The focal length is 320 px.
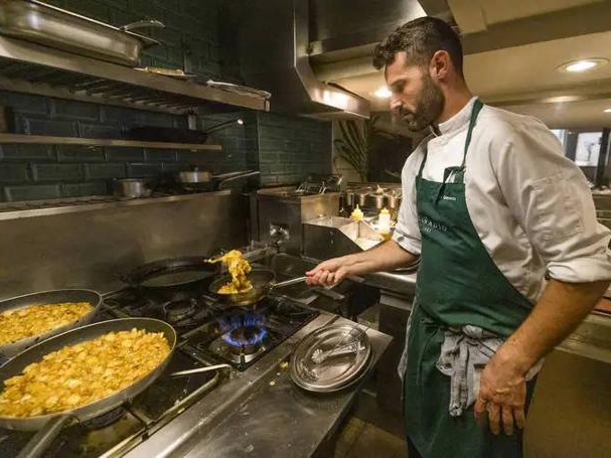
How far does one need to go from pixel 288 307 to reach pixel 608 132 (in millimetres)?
4267

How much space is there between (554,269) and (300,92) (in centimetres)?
168

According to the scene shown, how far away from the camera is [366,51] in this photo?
1.87 meters

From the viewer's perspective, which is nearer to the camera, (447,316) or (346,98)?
(447,316)

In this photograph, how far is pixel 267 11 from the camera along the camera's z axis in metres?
2.05

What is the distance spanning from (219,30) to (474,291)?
2.36m

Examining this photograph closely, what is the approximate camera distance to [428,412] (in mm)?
1144

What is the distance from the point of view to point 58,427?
69 centimetres

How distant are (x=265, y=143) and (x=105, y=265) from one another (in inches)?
55.0

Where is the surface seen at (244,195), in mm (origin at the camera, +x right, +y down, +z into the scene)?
(-471, -256, 2429)

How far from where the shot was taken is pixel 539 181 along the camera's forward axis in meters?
0.79

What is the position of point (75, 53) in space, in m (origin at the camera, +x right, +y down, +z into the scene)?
(-0.75, -0.57, 1.04)

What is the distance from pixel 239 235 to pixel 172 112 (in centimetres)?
96

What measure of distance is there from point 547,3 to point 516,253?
1035 millimetres

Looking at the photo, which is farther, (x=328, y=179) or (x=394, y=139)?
(x=394, y=139)

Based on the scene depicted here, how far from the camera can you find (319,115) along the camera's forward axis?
2.58 m

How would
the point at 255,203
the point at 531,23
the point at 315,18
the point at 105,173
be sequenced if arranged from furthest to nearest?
1. the point at 255,203
2. the point at 315,18
3. the point at 105,173
4. the point at 531,23

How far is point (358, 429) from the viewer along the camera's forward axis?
6.46ft

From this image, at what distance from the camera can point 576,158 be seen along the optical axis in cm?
379

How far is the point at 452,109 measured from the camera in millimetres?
1028

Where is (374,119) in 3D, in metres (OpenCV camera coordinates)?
(0.78, -1.23, 3.55)

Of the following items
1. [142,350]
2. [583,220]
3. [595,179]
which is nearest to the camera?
[583,220]

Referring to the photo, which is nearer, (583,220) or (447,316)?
(583,220)
